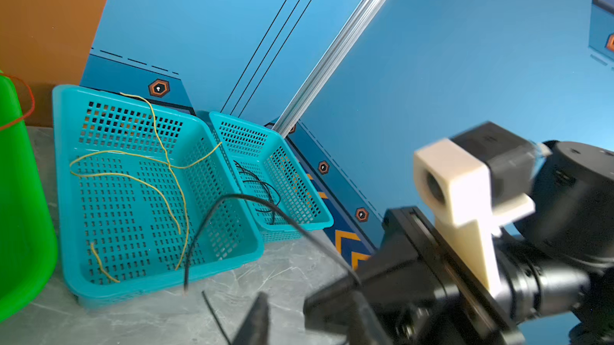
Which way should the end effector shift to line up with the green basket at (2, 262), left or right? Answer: Left!
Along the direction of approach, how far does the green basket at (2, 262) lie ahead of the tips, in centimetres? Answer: 13.9 centimetres along the approach axis.
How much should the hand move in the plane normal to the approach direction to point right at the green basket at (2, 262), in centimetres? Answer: It's 33.0 centimetres left and 13.0 centimetres down.
